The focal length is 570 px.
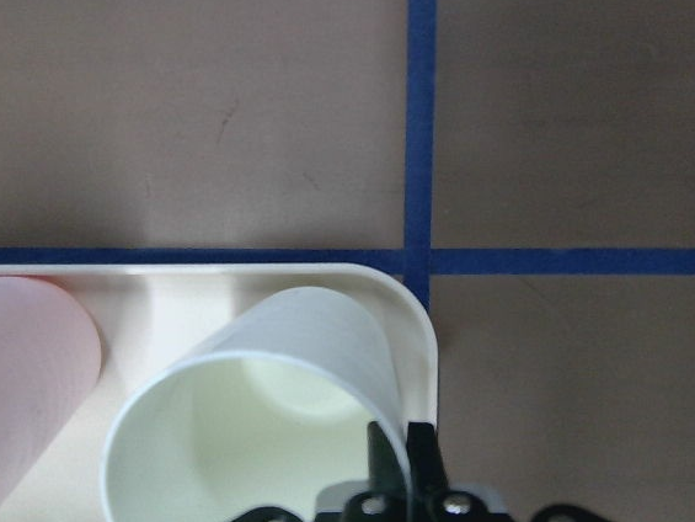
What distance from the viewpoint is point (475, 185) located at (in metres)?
0.209

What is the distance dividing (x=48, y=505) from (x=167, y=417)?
0.127 meters

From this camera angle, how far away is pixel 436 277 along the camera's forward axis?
0.712ft

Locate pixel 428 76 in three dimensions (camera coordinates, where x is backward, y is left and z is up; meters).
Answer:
(-0.204, -0.029, 0.067)

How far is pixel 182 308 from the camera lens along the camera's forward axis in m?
0.224

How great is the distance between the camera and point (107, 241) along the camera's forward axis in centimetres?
22.1

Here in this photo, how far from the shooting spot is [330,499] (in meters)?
0.117

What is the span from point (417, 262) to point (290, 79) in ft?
0.270

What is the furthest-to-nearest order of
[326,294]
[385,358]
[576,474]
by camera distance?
[576,474], [326,294], [385,358]

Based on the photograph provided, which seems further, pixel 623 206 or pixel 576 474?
pixel 576 474

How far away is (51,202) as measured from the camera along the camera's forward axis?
21.9 cm

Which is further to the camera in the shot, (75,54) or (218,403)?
(75,54)

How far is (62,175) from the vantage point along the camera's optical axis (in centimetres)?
21.7

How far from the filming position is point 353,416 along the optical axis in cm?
21.0

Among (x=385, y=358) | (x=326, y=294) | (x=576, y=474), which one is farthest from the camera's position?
(x=576, y=474)

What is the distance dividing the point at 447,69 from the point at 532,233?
68 millimetres

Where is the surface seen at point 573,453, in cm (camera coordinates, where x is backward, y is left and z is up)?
(-22.8, -9.1, -7.8)

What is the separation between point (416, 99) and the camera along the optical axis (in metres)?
0.205

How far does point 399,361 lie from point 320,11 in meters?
0.132

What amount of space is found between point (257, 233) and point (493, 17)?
0.380 feet

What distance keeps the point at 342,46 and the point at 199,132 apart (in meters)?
0.061

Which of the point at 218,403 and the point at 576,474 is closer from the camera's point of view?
the point at 218,403

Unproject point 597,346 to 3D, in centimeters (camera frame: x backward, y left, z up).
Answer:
(-21.9, -9.7, -3.3)
